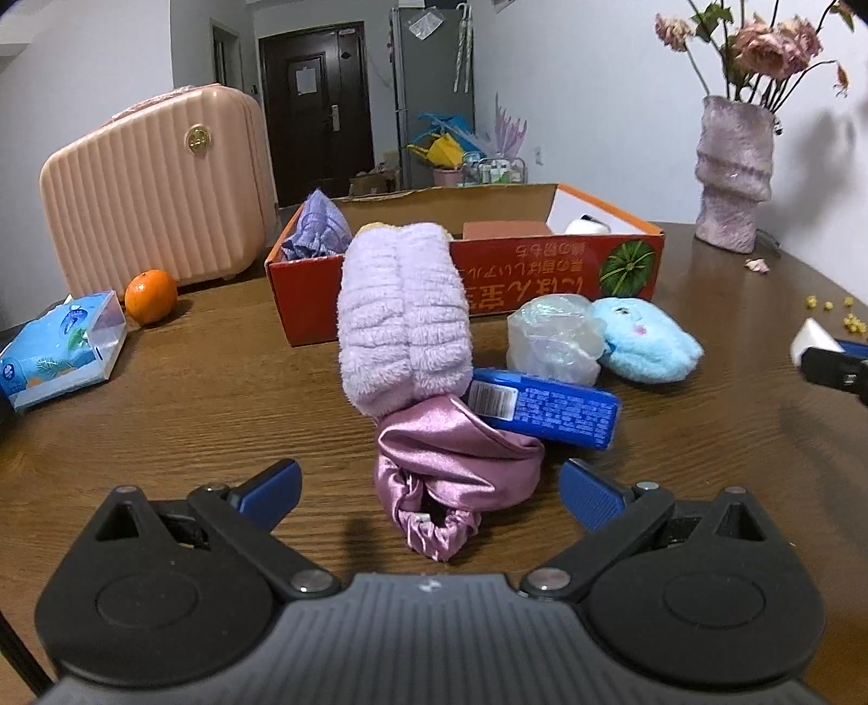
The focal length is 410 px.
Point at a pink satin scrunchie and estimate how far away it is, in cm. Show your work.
Position in the image: (438, 449)
Edges: (408, 408), (488, 511)
Size in the image = √((488 - 408)² + (511 - 408)²) = 130 px
True size ≈ 5.3 cm
Depth = focal length · true size / size in the image = 410 · 5.3 / 130 = 16.7 cm
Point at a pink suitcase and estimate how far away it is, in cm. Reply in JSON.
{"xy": [170, 187], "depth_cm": 34.9}
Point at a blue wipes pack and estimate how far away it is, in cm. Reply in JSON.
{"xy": [549, 410], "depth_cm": 17.5}
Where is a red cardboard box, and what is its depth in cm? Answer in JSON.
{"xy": [504, 273], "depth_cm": 29.6}
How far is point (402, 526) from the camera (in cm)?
15.5
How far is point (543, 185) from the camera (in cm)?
47.7
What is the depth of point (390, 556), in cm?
16.1
